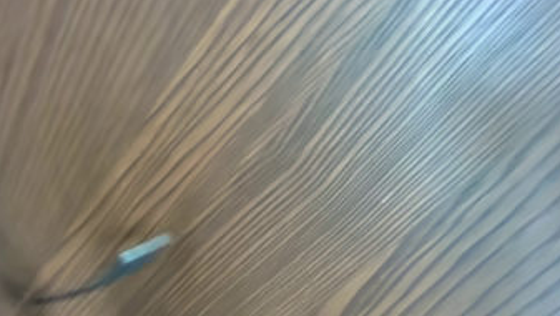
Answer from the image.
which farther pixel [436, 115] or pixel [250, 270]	Pixel [250, 270]
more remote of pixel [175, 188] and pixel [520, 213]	Pixel [175, 188]
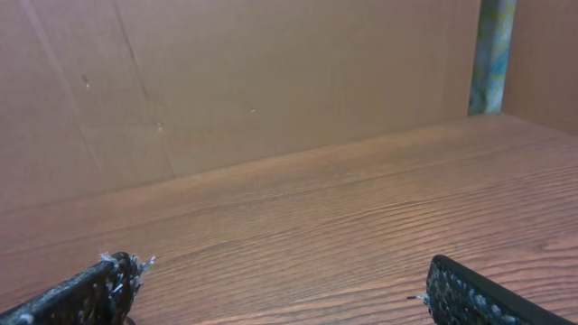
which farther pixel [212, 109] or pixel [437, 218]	Pixel [212, 109]
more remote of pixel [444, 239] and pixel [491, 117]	Pixel [491, 117]
